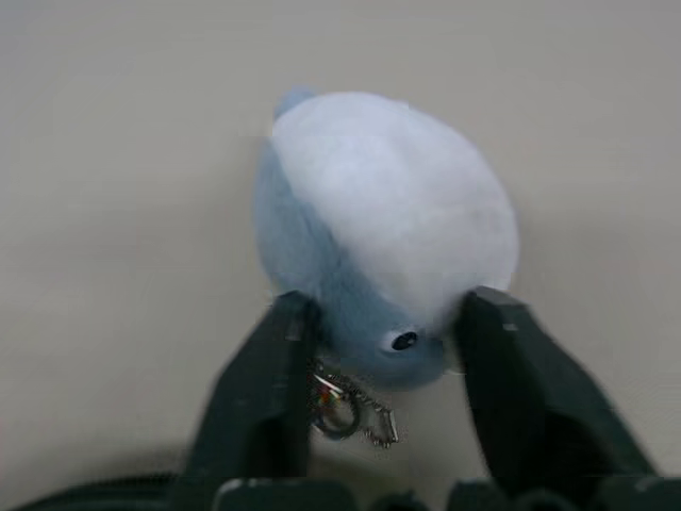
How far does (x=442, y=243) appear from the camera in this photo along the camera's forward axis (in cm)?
8.9

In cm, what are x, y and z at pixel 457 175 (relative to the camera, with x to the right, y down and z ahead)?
(2.8, -1.8, 9.6)

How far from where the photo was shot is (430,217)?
0.088 metres

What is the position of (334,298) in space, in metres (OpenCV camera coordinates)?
(0.000, 0.009, 0.089)

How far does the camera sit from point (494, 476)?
7.7cm

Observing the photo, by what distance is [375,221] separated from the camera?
0.085 metres

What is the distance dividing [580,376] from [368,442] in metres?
0.067

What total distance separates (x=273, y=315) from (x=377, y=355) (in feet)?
0.088

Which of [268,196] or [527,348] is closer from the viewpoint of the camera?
[527,348]

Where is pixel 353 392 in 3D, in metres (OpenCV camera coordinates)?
(0.006, 0.040, 0.124)

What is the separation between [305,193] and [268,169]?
0.056 feet

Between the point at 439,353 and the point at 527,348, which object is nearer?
the point at 527,348

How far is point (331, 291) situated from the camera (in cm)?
8.8

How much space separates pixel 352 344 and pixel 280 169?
0.042 metres

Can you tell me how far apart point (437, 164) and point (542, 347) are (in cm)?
4.5

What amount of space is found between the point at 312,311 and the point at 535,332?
43mm

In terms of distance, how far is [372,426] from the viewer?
0.392 ft

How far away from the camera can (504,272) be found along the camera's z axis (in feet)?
0.340

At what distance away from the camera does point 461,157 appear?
0.100 m

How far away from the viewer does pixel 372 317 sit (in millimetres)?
87
